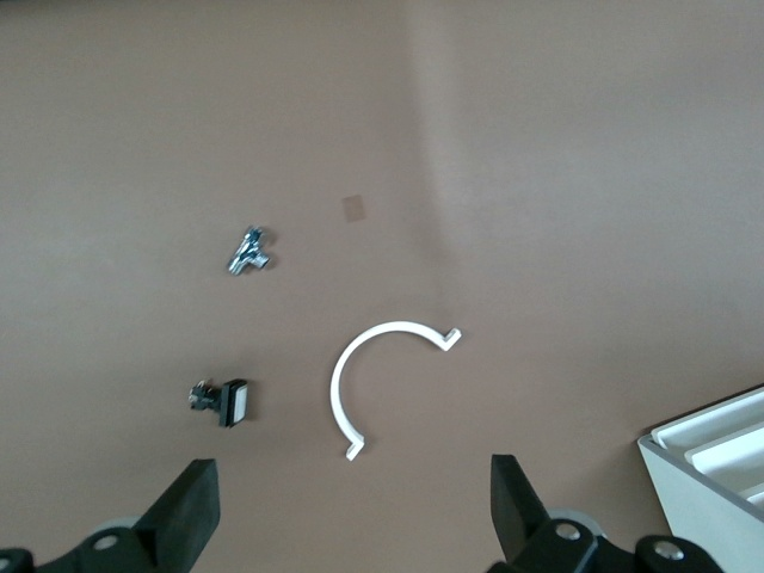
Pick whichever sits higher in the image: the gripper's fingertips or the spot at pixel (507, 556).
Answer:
The gripper's fingertips are higher in the image.
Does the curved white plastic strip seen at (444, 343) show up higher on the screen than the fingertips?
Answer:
Yes.
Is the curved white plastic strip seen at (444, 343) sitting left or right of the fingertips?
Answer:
The curved white plastic strip seen at (444, 343) lies to the gripper's right.
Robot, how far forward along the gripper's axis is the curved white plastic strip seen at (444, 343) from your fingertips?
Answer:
To be level with the curved white plastic strip seen at (444, 343), the gripper must still advance 38.5 centimetres.
